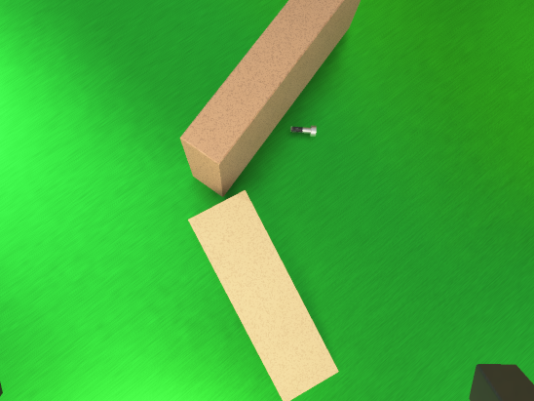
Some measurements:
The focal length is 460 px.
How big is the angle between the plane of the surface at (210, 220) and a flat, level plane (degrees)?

12°

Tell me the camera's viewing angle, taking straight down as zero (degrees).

13°

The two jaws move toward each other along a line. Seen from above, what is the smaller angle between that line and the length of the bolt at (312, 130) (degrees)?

4°

